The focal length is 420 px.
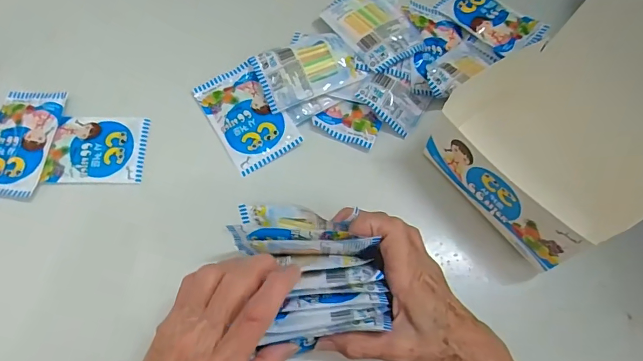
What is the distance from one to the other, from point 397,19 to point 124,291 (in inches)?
14.65

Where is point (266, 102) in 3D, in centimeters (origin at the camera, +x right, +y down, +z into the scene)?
(-5.2, -7.5, 40.4)

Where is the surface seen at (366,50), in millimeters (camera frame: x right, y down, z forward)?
(43, -124, 405)

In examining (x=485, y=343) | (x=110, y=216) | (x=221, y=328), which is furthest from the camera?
(x=110, y=216)

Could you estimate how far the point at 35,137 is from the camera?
1.258 feet

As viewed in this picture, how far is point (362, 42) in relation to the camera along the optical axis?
409mm

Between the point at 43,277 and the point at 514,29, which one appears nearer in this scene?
the point at 43,277

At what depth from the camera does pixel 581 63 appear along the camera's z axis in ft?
1.171

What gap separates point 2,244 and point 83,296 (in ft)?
0.253

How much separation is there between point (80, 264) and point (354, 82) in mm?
299

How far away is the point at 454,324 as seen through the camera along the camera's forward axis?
29.4cm

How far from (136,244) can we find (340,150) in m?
0.217

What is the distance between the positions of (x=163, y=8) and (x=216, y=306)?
0.388 m

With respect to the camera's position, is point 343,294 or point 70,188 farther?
point 70,188

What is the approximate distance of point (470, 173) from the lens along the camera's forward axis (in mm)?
344

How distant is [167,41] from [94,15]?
8.2 centimetres

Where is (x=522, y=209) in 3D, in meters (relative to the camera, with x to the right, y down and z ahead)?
(0.148, 0.022, 0.313)

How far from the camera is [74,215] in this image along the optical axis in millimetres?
383

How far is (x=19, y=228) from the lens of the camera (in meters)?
0.364

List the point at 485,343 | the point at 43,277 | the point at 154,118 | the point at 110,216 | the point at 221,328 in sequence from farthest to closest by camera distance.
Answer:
the point at 154,118 > the point at 110,216 > the point at 43,277 > the point at 485,343 > the point at 221,328

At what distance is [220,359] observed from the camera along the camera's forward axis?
238 mm

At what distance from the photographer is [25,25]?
464 millimetres

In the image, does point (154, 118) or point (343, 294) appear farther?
point (154, 118)
